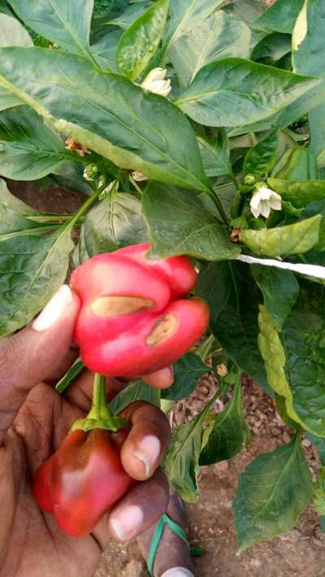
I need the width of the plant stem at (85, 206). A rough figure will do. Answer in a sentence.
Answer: To fit around the plant stem at (85, 206), the fingers should spread 4 mm.
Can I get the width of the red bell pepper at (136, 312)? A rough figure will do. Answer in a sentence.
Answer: The span of the red bell pepper at (136, 312) from edge to edge is 70 mm.
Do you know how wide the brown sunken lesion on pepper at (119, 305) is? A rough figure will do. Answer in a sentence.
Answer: A gripper closing on the brown sunken lesion on pepper at (119, 305) needs an opening of about 10 mm.
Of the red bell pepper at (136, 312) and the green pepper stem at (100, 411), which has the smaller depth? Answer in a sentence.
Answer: Out of the red bell pepper at (136, 312) and the green pepper stem at (100, 411), closest to the camera is the red bell pepper.
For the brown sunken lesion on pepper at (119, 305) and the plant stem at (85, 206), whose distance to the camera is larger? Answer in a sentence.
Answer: Between the brown sunken lesion on pepper at (119, 305) and the plant stem at (85, 206), the greater distance from the camera belongs to the plant stem.
